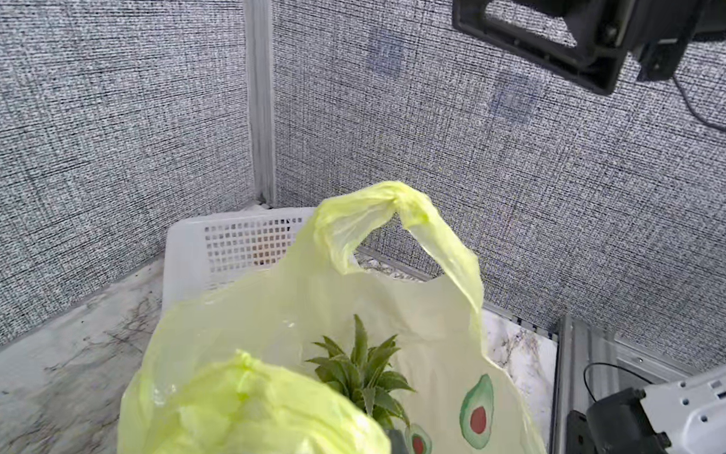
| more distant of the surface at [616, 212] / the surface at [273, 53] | The surface at [273, 53]. |
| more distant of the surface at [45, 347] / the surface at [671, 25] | The surface at [45, 347]. |
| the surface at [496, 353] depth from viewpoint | 58 centimeters. |
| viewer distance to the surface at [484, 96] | 58 centimeters. |
